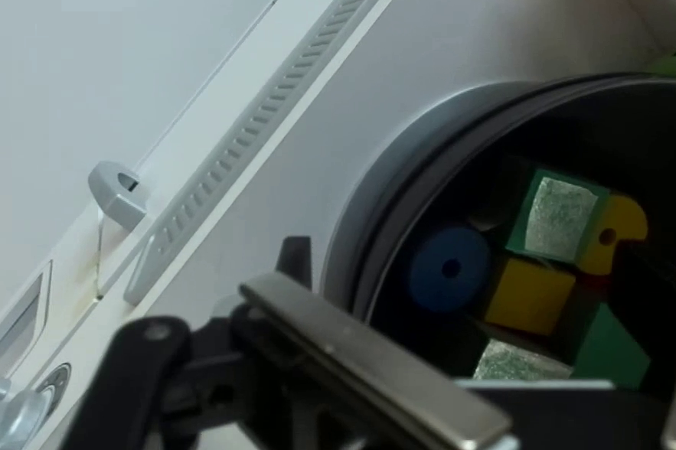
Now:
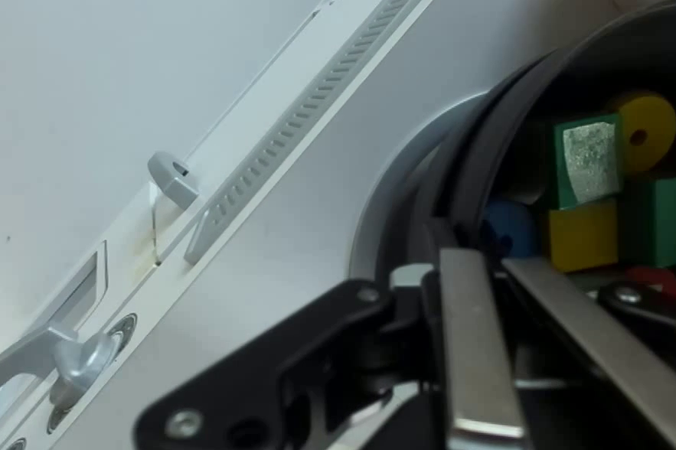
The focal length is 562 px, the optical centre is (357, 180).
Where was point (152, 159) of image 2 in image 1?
[94, 172]
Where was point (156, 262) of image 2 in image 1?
[97, 296]
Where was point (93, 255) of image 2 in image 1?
[39, 277]
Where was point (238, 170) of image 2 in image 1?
[189, 185]
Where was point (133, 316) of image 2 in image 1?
[67, 367]
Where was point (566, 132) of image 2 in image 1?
moved
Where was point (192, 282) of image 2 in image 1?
hidden
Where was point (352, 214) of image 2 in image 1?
[324, 238]
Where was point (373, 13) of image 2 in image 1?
out of view
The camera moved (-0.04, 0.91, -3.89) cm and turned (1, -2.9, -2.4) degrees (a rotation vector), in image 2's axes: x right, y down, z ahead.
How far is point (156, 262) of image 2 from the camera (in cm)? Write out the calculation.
In image 1: (97, 296)
Lens distortion: small
With the camera's turn undone = (97, 296) rotated by (-1, 2.9, 2.4) degrees = (125, 293)
Shift in x = 125 - 156 = -31 px
Pixels from centre = 125 - 357 = -232 px
Depth = (focal length * move right - pixels from centre * move ahead) / shift = (562 * (-0.04) - (-232) * (-3.89)) / (-31) = (-22.48 - 902.48) / (-31) = -924.96 / (-31) = 29.8 cm
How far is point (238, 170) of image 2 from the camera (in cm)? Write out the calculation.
In image 1: (189, 185)
Lens distortion: small
With the camera's turn undone = (189, 185) rotated by (-1, 2.9, 2.4) degrees = (219, 188)
Shift in x = 219 - 238 = -19 px
Pixels from centre = 219 - 357 = -138 px
Depth = (focal length * move right - pixels from centre * move ahead) / shift = (562 * (-0.04) - (-138) * (-3.89)) / (-19) = (-22.48 - 536.82) / (-19) = -559.3 / (-19) = 29.4 cm
